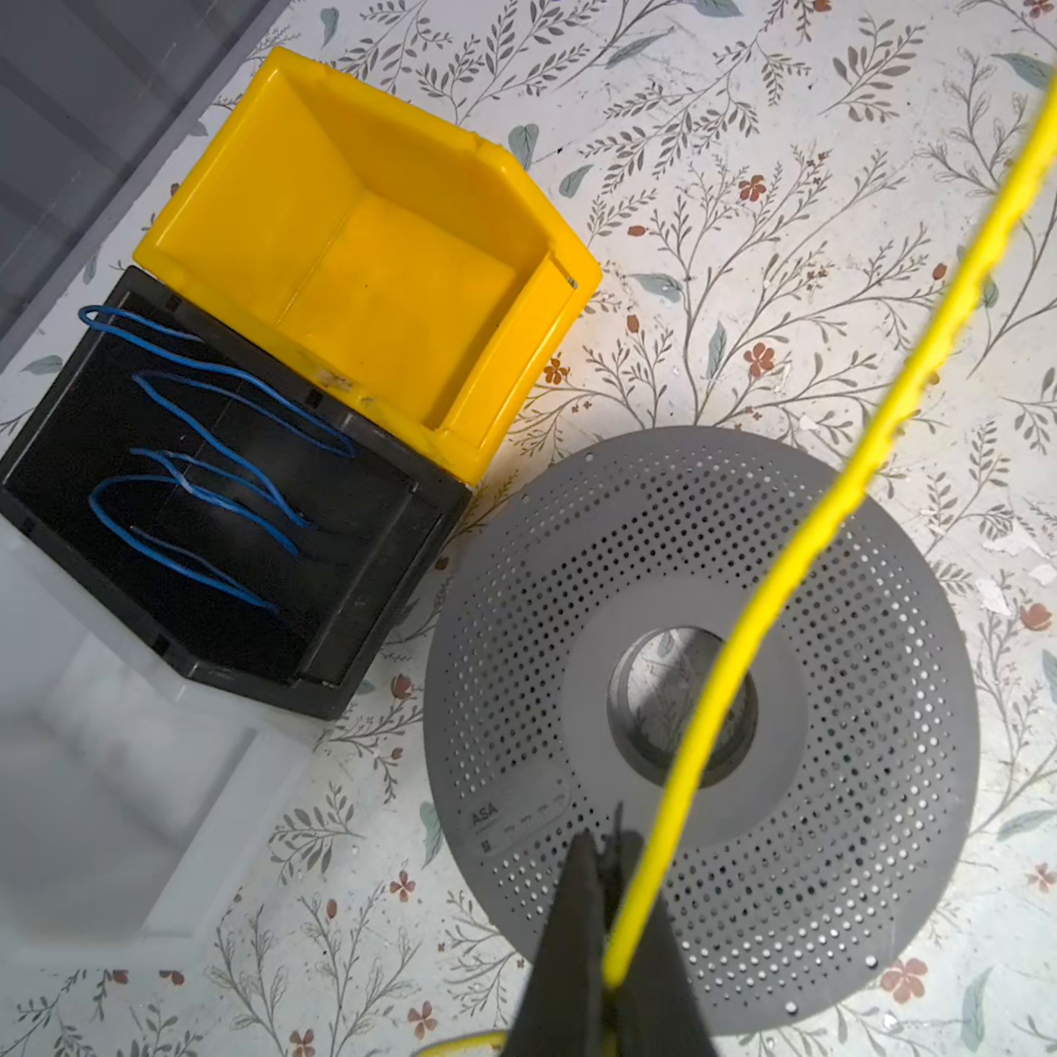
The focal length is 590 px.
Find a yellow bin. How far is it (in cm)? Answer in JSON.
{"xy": [358, 232], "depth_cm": 34.8}
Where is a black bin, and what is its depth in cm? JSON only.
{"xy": [376, 537], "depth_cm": 27.0}
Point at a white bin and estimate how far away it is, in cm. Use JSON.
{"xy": [83, 787], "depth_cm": 30.9}
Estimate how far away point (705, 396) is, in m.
0.302
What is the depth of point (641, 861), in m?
0.084
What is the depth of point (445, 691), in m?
0.231
